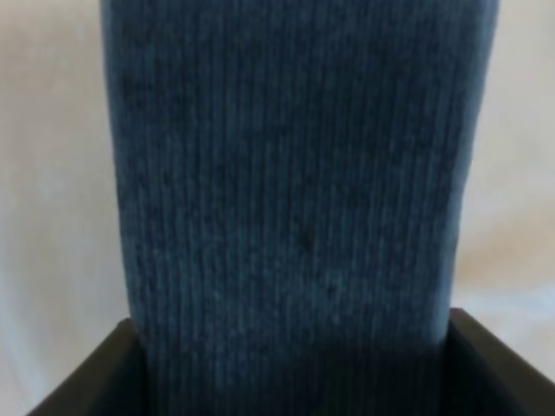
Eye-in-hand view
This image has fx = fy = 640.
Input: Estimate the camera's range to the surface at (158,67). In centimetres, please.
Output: 8 centimetres
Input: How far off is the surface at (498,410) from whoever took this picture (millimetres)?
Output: 80 millimetres
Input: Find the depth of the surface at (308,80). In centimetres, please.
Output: 9 centimetres
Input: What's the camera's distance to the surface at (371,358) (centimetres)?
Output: 10 centimetres
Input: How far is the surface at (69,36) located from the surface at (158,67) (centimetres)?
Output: 15 centimetres
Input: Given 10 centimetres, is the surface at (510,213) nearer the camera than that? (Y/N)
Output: N
